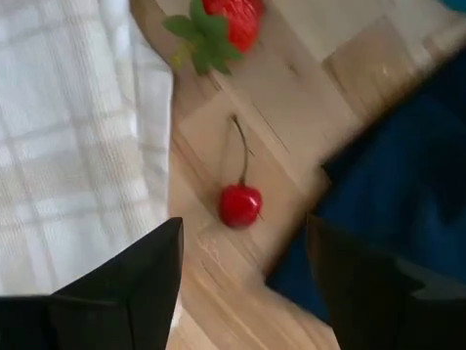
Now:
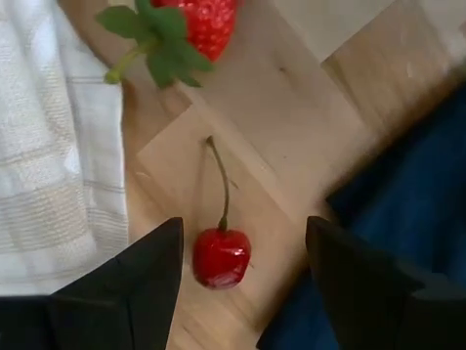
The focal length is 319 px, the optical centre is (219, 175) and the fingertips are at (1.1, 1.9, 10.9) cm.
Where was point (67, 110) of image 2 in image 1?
[132, 87]
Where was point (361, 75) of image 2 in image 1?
[350, 74]
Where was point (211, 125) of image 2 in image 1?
[236, 106]
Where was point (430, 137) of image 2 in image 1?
[399, 119]
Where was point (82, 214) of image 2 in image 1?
[139, 164]
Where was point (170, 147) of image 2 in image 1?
[204, 121]
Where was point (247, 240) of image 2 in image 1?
[259, 195]
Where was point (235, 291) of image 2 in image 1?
[247, 239]
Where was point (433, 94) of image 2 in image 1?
[403, 89]
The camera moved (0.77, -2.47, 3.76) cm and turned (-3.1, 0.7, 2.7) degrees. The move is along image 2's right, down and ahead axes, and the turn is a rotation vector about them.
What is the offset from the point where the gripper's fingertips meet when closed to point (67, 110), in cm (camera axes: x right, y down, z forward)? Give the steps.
Match in image 1: (132, 87)
Lens distortion: small
Corrected for the turn = (132, 87) rotated by (3.1, -0.7, -2.7) degrees = (122, 72)
Shift in x = 122 - 67 = 55 px
Pixels from centre = 122 - 219 = -97 px
Depth = (focal length · move right - pixels from centre · move ahead) / shift = (319 · 0.77 - (-97) · 3.76) / 55 = (245.63 - (-364.72)) / 55 = 610.35 / 55 = 11.1 cm
Right of the camera = (x - centre x) · depth / focal length = (67 - 219) · 11.1 / 319 = -5.3 cm
Down from the camera = (y - centre y) · depth / focal length = (110 - 175) · 11.1 / 319 = -2.3 cm
Offset = (right, down, depth) - fingertips = (-5.3, -2.3, 11.1) - (1.1, 1.9, 10.9) = (-6.4, -4.2, 0.2) cm
Would the fingertips close on that exact spot? no
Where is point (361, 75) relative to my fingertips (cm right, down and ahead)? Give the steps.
Match in image 1: (350, 74)
Lens distortion: small
Corrected for the turn = (350, 74) rotated by (3.1, -0.7, -2.7) degrees = (343, 49)
Shift in y = 49 - 75 = -26 px
Pixels from centre = 49 - 175 = -126 px
Depth = (focal length · move down - pixels from centre · move ahead) / shift = (319 · (-2.47) - (-126) · 3.76) / (-26) = (-787.93 - (-473.76)) / (-26) = -314.17 / (-26) = 12.1 cm
Right of the camera = (x - centre x) · depth / focal length = (361 - 219) · 12.1 / 319 = 5.4 cm
Down from the camera = (y - centre y) · depth / focal length = (75 - 175) · 12.1 / 319 = -3.8 cm
Offset = (right, down, depth) - fingertips = (5.4, -3.8, 12.1) - (1.1, 1.9, 10.9) = (4.3, -5.7, 1.2) cm
Would the fingertips close on that exact spot? no
